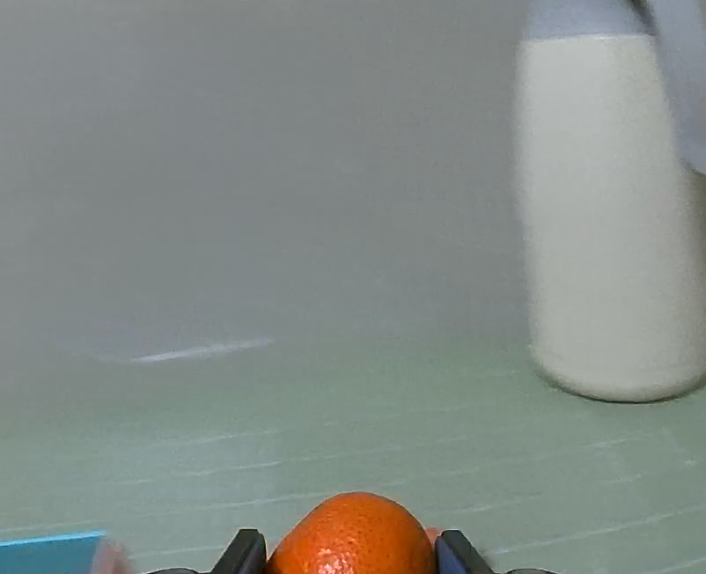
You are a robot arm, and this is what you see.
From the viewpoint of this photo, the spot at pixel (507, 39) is 43.2 centimetres away.
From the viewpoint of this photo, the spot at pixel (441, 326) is 48.8 centimetres away.
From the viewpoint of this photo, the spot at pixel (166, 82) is 44.0 centimetres away.
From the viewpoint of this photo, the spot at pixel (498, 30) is 43.1 centimetres away.
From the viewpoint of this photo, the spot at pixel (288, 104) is 44.6 centimetres away.
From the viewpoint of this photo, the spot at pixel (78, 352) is 49.4 centimetres away.
